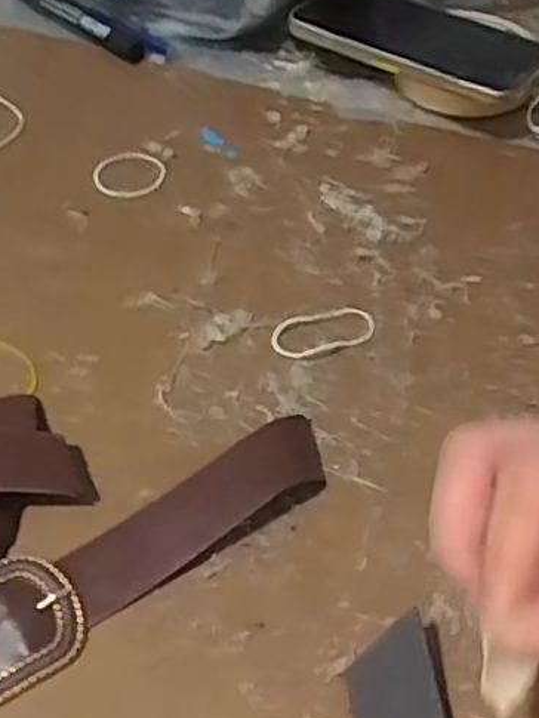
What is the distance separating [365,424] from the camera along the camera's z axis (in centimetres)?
36.2

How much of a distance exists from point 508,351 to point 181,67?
12.03 inches

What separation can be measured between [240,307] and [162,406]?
2.76 inches

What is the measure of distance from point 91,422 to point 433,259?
0.193 m

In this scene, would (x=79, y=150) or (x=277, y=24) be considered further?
(x=277, y=24)

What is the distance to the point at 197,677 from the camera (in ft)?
0.930

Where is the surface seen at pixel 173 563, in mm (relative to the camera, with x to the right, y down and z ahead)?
(-36, 77, 314)

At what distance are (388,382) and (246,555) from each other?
0.108 meters

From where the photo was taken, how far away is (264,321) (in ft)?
1.314

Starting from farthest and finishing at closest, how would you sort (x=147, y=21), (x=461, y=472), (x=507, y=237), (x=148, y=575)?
(x=147, y=21) → (x=507, y=237) → (x=148, y=575) → (x=461, y=472)

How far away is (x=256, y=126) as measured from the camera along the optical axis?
51.2cm

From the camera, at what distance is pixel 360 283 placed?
0.423 m

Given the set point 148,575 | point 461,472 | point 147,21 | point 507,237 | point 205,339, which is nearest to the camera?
point 461,472

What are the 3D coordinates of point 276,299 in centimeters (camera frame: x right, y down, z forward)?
(0.3, -2.9, 41.2)

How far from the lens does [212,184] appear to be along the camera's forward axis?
0.476 m

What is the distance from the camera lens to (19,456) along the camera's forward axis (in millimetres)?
329

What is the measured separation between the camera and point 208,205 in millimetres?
463

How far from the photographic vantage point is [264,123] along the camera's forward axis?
51.5 cm

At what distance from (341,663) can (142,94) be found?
375mm

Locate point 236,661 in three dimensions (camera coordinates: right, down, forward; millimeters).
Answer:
(-12, 105, 288)

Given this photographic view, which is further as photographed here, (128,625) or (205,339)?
(205,339)

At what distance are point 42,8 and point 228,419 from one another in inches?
15.06

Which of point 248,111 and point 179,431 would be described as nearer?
point 179,431
